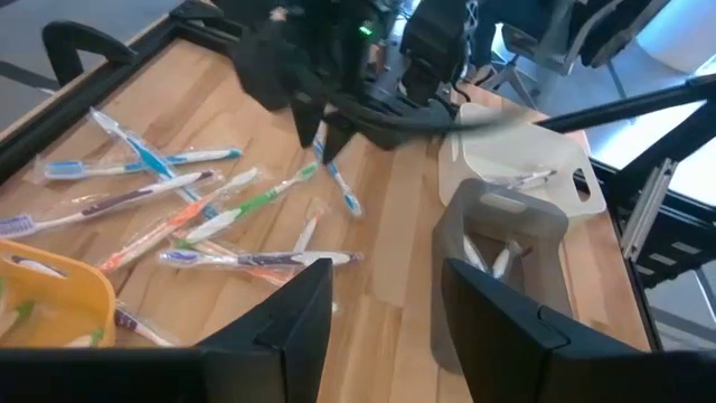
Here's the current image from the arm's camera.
**Must the end effector translate rightward to align with the toothbrush located at (18,227)?**
no

**Along the gripper's pointing direction, how far is the fingertip plane from the toothbrush located at (18,227)?**
191 millimetres

